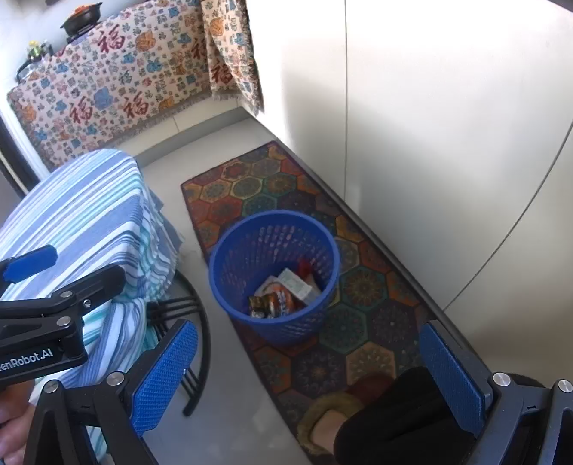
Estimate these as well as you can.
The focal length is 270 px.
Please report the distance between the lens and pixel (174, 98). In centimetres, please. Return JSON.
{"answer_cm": 108.8}
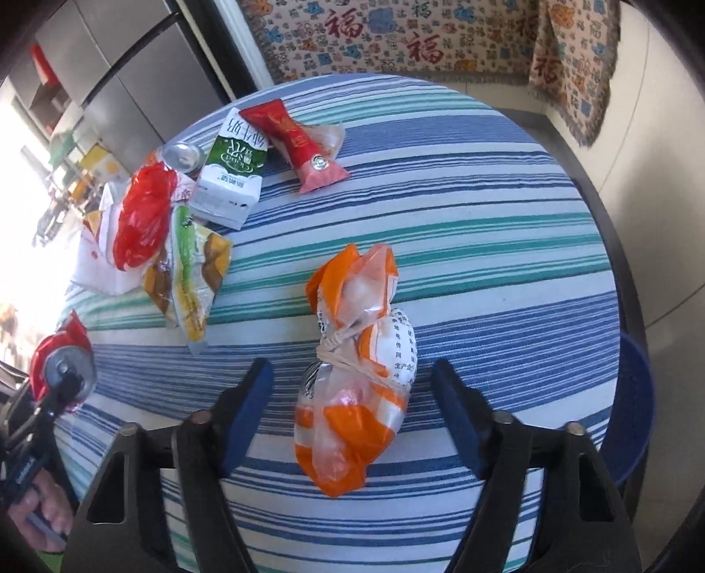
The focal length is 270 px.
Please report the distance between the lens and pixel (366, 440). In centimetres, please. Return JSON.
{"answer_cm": 9.0}
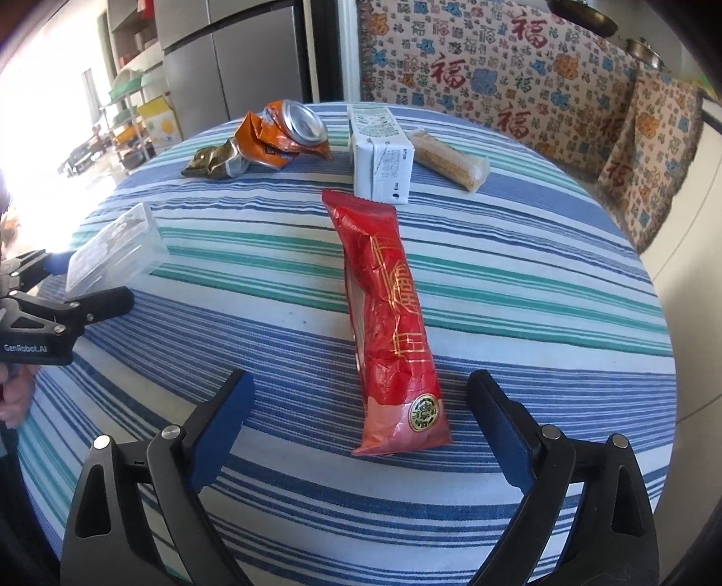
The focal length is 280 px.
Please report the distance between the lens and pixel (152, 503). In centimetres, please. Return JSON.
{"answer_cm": 8.3}
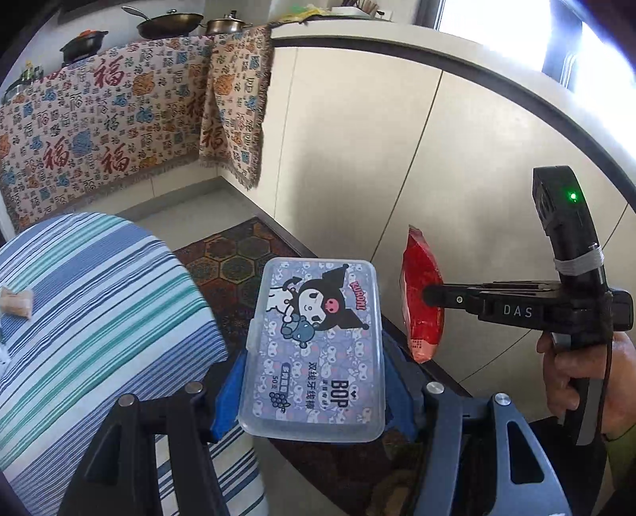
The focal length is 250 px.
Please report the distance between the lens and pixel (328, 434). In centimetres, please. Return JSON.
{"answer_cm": 8.7}
